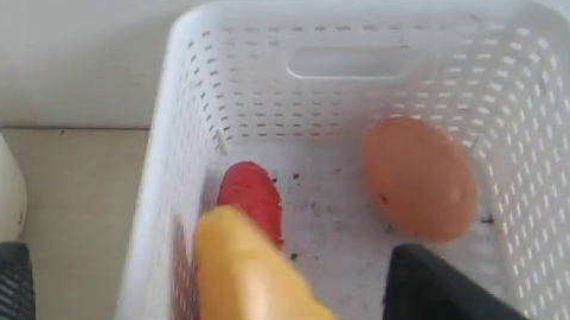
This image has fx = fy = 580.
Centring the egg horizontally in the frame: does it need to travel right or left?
left
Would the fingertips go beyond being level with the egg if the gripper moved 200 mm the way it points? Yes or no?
yes
